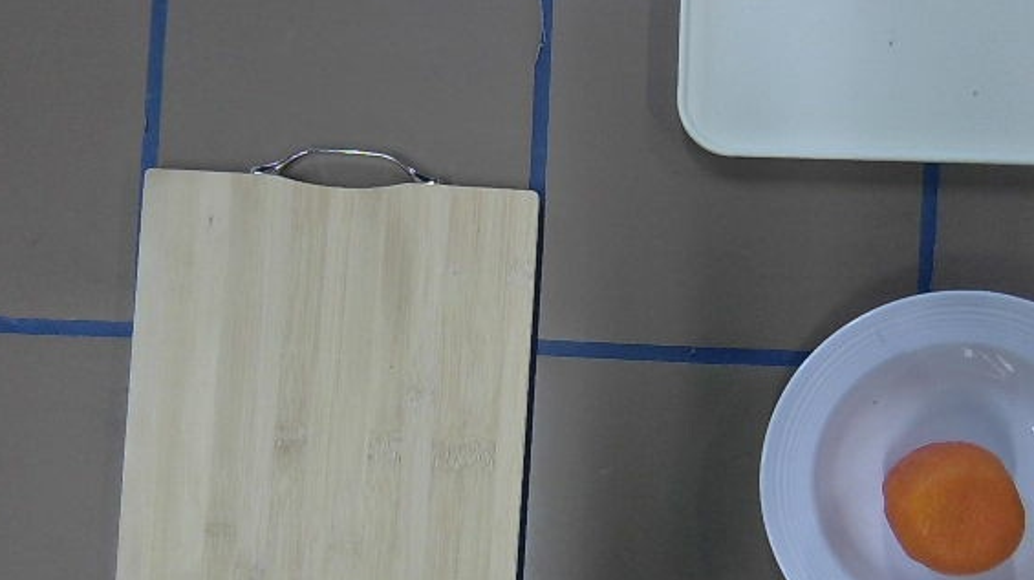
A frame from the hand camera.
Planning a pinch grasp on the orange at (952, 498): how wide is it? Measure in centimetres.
6.8 cm
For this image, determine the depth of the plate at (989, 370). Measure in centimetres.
50.3 cm
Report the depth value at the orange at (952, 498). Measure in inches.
17.9 in
